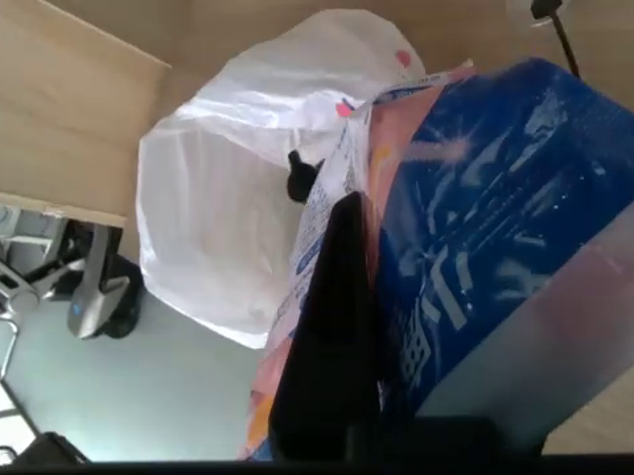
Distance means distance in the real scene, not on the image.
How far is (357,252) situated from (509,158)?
0.133 ft

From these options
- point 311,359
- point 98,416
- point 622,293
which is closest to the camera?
point 622,293

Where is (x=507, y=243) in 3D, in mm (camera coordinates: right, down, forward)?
(29, 1, 63)

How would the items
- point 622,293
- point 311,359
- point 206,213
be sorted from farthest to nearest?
point 206,213 → point 311,359 → point 622,293

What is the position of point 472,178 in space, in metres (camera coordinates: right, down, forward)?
(0.025, -0.010, 0.069)

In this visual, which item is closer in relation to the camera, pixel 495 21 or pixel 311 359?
pixel 311 359

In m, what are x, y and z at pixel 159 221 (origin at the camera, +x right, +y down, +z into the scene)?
(-0.158, -0.017, 0.446)

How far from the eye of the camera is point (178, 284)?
43.6 centimetres

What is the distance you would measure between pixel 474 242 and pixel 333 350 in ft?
0.110

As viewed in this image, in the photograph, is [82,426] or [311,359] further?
[82,426]

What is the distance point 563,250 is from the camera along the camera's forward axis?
0.193ft

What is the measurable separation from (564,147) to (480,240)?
0.018 metres

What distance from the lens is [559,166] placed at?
0.194 feet

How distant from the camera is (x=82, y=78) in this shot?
65.5 cm

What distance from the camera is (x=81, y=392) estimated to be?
7.201ft

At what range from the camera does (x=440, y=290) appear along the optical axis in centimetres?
7.2

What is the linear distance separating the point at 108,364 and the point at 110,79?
1.775 metres

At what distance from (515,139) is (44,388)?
2.936m

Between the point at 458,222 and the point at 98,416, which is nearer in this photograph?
the point at 458,222

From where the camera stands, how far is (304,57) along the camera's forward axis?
38.6cm

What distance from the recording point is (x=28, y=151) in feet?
2.105

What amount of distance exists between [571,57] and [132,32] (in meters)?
0.599

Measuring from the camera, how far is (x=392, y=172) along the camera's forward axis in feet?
0.279
